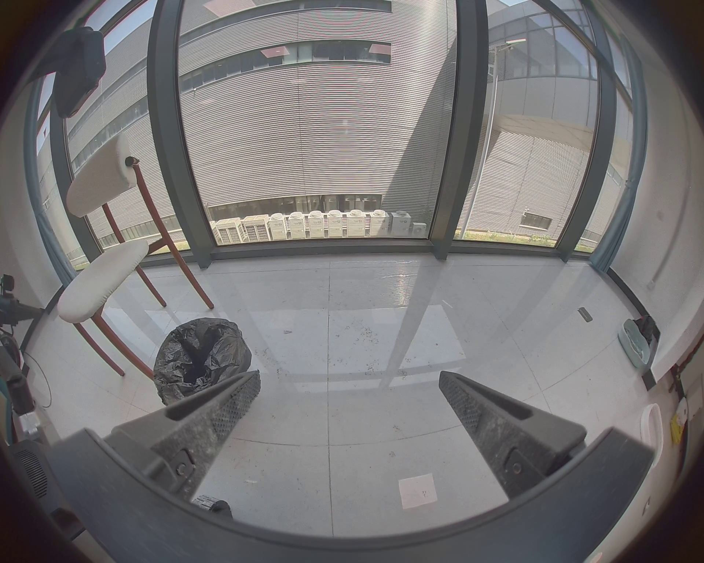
1. Could you estimate how far pixel <450, 210> is from the camera in meters?
0.880
2. Could you estimate how far pixel <391, 233> is from the camera in meters?
1.097
3. Could you estimate how far pixel <402, 272> is from the camera in meters?
0.945
4. Could you estimate how far pixel <245, 233> is from the camera in meters?
1.037
5. Could you estimate how far pixel <257, 246> is from the camera in meters?
1.048
6. Could you estimate how far pixel <505, 382> is from the camera in meters?
0.502
7. What is the true 3D distance from pixel <245, 233> to pixel <505, 382> in meters?
1.453
